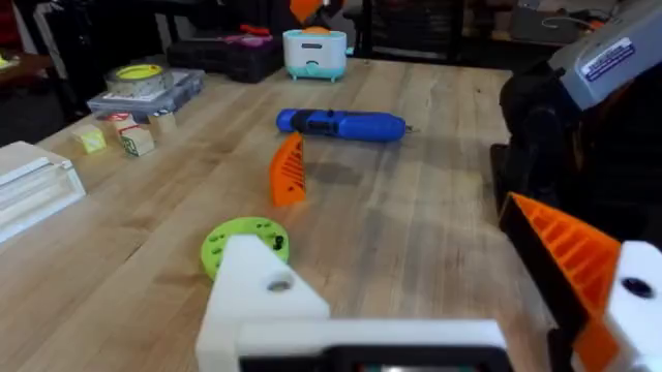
[request] Is the camera closer to the screwdriver near 341,125 than to the spot at 445,109?
[reply] yes
[request] What's the distance to the spot at 274,61 from the camera position (meters)?
[reply] around 0.859 m
[request] depth from camera for the spot at 304,88
(Unit: meters)
[reply] around 0.792 m
[request] Which has the larger depth value, the spot at 129,217 or the spot at 136,357?
[reply] the spot at 129,217
[request] Tell me the distance from the camera to the spot at 410,122. (Unit: meters)
[reply] around 0.656 m
[request] At what distance from the camera does the spot at 412,60 appear (meters)?
[reply] around 1.719 m
